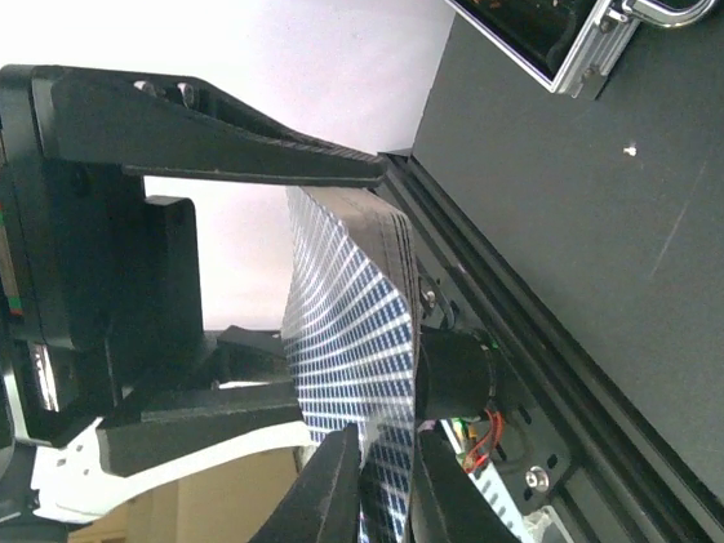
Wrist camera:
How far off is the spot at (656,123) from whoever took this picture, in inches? 10.4 inches
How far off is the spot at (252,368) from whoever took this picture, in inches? 7.1 inches
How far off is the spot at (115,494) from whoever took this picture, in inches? 13.4 inches
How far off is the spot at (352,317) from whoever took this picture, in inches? 4.1 inches
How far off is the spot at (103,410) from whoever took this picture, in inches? 5.8 inches
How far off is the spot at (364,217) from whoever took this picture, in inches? 3.8 inches
